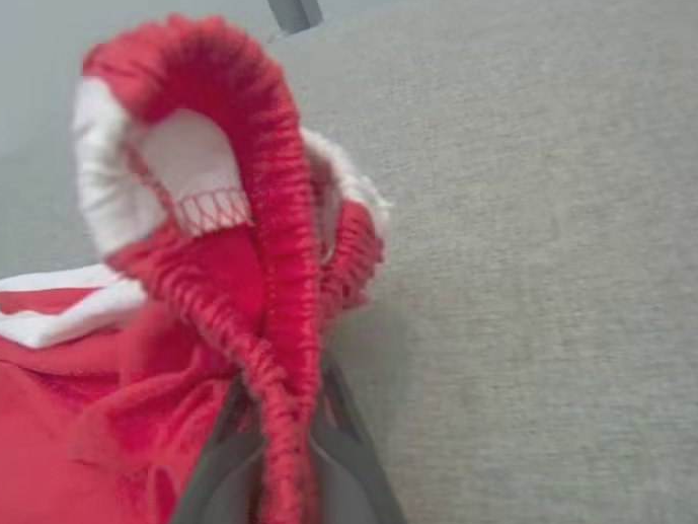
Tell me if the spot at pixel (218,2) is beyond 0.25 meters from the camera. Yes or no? yes
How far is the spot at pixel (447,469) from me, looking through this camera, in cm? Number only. 13
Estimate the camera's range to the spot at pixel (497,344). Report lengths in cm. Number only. 15
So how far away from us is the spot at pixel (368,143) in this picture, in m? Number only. 0.22
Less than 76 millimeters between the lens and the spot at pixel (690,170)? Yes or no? no
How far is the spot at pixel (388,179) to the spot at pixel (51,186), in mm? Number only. 234
